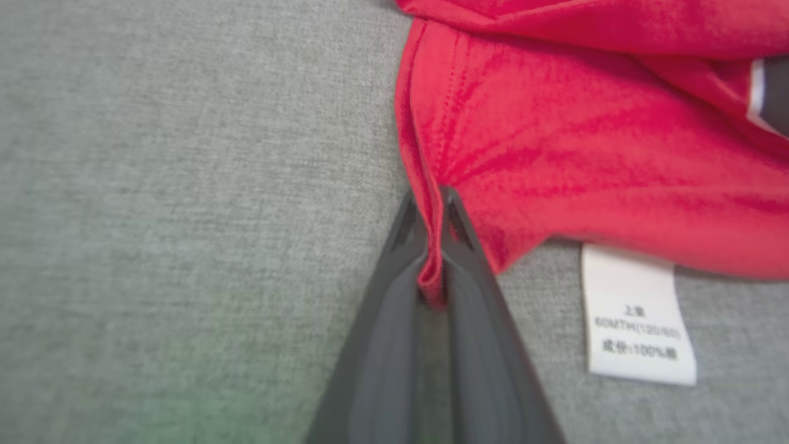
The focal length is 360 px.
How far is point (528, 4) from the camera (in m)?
0.127
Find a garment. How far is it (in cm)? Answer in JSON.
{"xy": [619, 113], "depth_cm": 11.8}
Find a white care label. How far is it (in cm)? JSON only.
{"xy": [641, 349], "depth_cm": 8.5}
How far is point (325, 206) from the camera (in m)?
0.091
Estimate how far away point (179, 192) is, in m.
0.089
